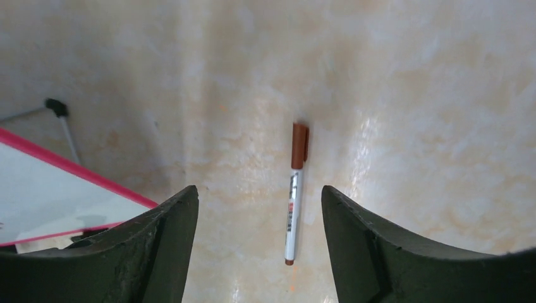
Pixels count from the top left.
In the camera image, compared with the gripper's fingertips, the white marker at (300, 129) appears higher.
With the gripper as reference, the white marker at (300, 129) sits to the right.
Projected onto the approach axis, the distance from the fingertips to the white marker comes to 9 centimetres.
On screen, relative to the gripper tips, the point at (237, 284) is lower.
